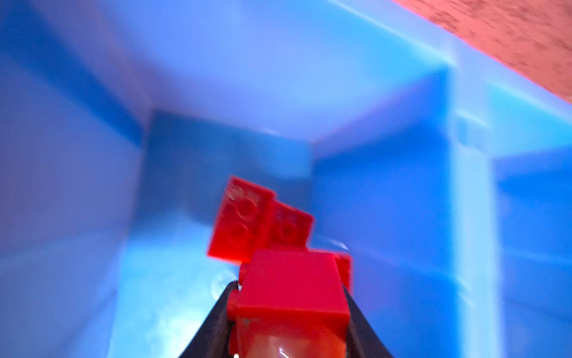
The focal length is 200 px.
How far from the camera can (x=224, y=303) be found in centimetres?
7.8

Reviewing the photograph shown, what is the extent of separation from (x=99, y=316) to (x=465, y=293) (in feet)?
0.56

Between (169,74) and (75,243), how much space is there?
0.08 m

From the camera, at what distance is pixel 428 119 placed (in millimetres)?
84

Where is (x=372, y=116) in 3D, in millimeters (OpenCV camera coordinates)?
(49, -32, 112)

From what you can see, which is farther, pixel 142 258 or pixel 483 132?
pixel 142 258

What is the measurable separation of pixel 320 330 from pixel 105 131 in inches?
4.90

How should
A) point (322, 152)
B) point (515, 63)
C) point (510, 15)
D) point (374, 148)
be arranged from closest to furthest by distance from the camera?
point (374, 148) < point (322, 152) < point (510, 15) < point (515, 63)

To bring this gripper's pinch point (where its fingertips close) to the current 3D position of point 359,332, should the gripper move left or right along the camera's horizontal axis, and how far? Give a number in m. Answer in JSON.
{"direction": "right", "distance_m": 0.025}

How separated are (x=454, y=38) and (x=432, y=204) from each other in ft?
0.21

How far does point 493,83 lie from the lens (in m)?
0.09

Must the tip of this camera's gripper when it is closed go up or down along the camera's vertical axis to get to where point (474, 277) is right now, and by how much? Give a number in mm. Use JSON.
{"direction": "up", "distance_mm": 18}

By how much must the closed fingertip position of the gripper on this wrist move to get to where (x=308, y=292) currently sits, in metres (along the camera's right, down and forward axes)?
(0.010, -0.012, -0.021)

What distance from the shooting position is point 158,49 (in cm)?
8.6

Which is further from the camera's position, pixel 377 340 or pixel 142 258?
pixel 142 258

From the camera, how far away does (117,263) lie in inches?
4.74

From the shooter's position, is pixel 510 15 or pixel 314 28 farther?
pixel 510 15

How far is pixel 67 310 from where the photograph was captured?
8.7 centimetres

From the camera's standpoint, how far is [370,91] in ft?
0.32

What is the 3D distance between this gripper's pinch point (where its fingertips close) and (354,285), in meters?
0.05

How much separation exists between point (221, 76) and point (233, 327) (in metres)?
0.10

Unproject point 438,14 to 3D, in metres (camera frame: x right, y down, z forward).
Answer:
(0.191, -0.188, 0.248)

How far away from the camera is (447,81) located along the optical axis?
0.08 meters

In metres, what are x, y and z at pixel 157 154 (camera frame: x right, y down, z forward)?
(-0.085, -0.014, 0.135)

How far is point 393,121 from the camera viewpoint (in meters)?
0.10

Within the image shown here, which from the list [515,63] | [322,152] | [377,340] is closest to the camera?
[377,340]

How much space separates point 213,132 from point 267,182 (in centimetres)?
5.4
